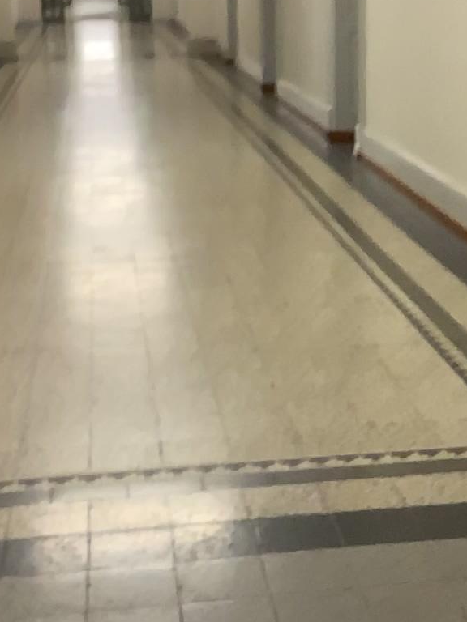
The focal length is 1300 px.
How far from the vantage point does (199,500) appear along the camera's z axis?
3.38 m

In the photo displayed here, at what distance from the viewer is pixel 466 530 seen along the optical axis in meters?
3.17

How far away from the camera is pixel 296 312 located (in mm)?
4929

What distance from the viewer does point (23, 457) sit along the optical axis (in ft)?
12.1
